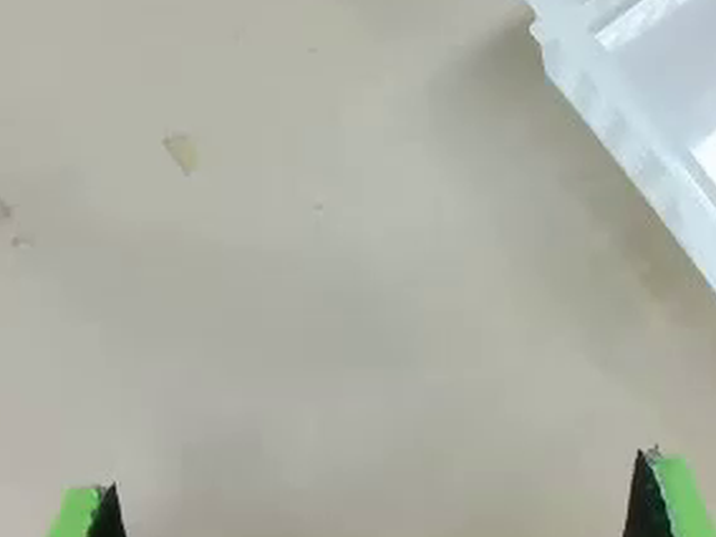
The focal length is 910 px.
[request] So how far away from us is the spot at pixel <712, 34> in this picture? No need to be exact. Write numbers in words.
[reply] Nine inches
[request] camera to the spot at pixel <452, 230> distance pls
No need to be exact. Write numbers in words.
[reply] Ten inches
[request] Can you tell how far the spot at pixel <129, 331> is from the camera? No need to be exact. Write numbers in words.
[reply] Ten inches
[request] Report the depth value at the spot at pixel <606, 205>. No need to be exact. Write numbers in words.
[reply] Nine inches
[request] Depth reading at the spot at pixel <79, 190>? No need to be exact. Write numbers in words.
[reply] Ten inches
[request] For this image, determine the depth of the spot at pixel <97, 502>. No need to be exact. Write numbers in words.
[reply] Five inches
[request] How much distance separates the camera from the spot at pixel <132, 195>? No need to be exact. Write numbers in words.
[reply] Ten inches
